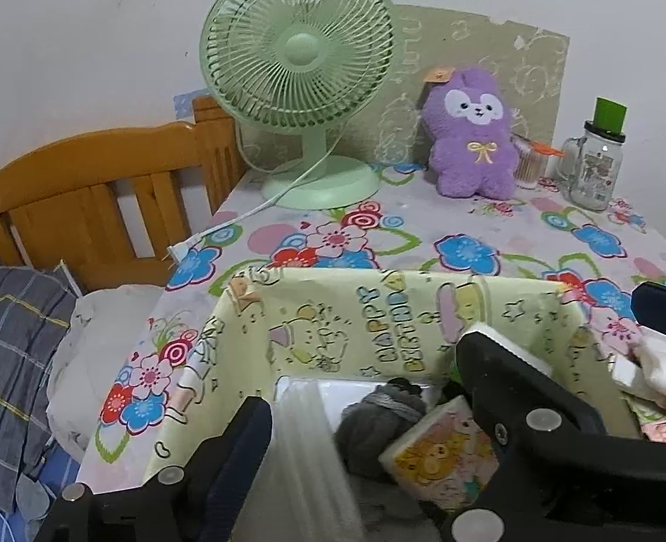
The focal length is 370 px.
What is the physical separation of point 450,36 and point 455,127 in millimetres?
179

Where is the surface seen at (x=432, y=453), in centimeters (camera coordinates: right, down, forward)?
(4.4, 8.4, 14.9)

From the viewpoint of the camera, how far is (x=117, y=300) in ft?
1.641

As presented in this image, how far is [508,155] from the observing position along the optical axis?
1.567ft

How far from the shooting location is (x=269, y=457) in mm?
203

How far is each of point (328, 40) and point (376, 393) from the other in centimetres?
33.6

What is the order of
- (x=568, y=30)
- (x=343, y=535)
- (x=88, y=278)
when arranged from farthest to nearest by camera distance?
(x=88, y=278) > (x=568, y=30) > (x=343, y=535)

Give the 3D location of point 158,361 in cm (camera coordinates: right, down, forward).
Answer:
(-15.0, 7.2, 28.0)

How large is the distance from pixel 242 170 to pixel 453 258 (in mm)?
415

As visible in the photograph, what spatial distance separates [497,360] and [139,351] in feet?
0.987

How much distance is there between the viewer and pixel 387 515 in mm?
169

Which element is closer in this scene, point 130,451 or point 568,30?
point 130,451

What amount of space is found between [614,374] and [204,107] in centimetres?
64.5

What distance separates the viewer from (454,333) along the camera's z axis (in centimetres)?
20.6

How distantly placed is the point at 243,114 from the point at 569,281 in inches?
16.09

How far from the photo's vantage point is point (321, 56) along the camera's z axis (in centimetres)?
33.5

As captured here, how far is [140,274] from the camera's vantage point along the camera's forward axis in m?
0.750

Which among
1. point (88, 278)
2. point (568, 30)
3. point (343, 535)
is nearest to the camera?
point (343, 535)

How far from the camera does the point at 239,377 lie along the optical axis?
188mm

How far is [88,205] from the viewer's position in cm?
65.6

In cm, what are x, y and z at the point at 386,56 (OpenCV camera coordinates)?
(5.3, -24.3, 36.1)

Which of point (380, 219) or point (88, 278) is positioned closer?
point (380, 219)

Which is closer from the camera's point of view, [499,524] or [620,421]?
[499,524]
